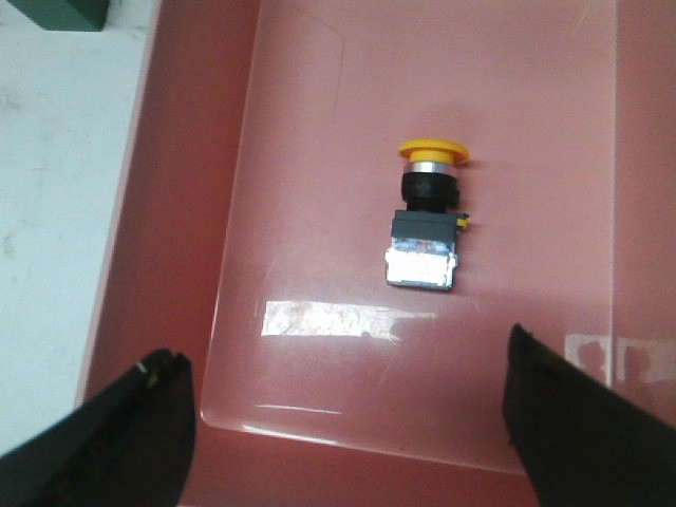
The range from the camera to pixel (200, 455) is 25.5 cm.
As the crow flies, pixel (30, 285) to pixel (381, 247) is 22.9 cm.
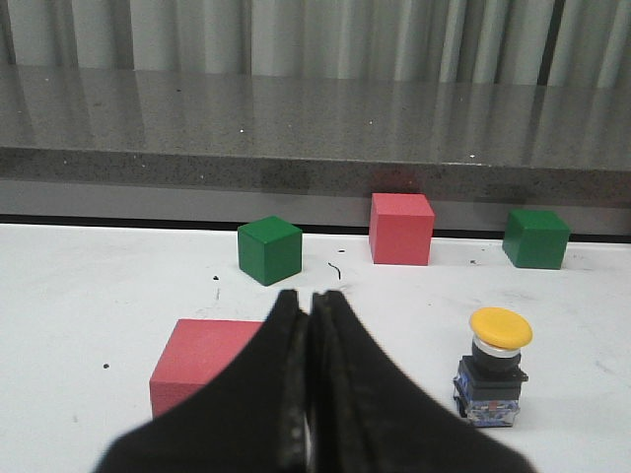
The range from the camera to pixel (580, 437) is 32.4 cm.
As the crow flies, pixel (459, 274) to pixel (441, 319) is 8.9 cm.
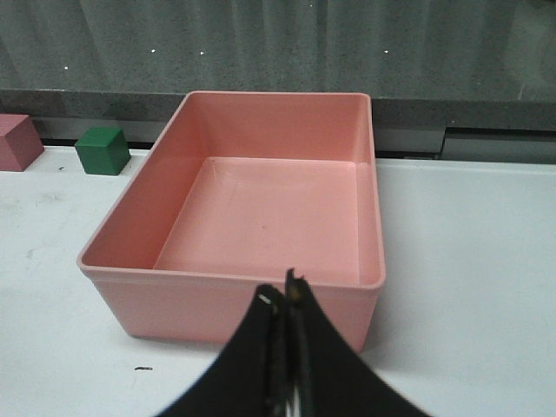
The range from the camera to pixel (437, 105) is 54.9 cm.
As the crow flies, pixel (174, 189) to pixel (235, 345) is 45.1 cm.
